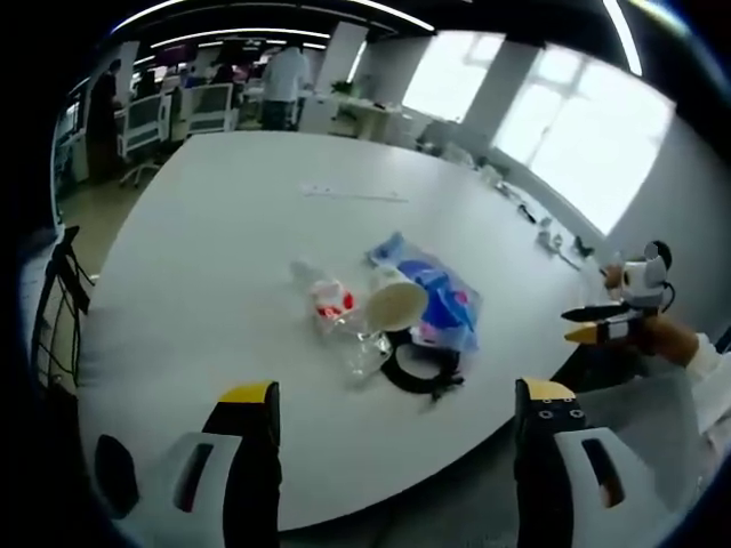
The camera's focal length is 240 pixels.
[request] Which is the closer of the two, the point at (x=491, y=407) or the point at (x=479, y=473)?
[reply] point at (x=479, y=473)
[request] Which is the closer of the two, the point at (x=299, y=102) or the point at (x=555, y=367)?
[reply] point at (x=555, y=367)
[request] Which is the closer of the two, the point at (x=597, y=287) or the point at (x=274, y=186)?
[reply] point at (x=274, y=186)
